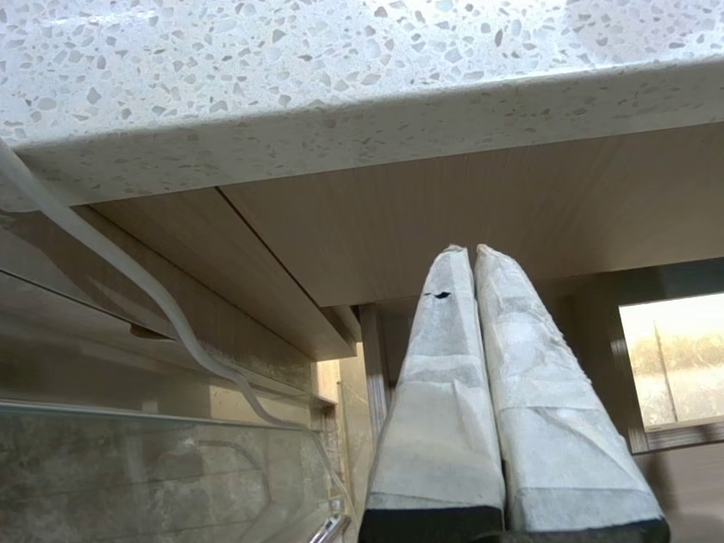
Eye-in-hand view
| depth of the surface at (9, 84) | 21.1cm. |
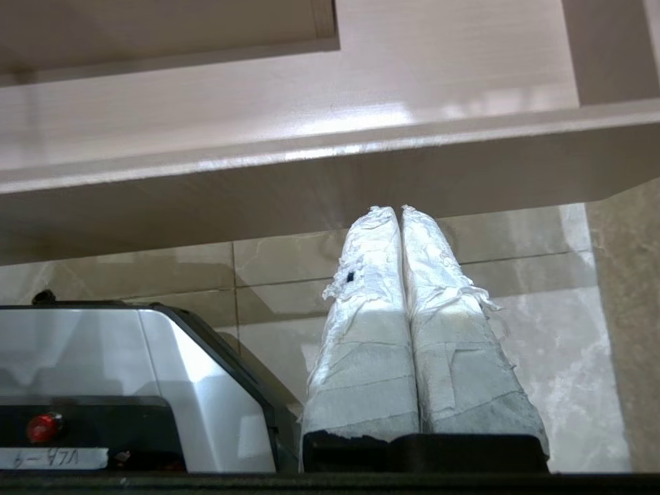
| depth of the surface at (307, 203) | 36.8cm. |
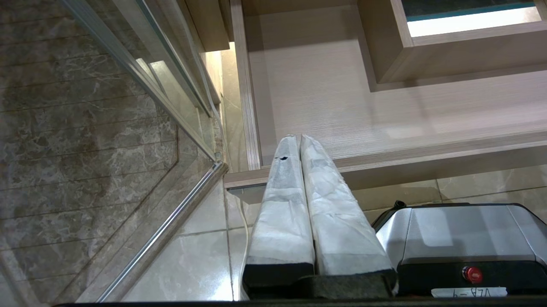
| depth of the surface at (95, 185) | 68.9cm. |
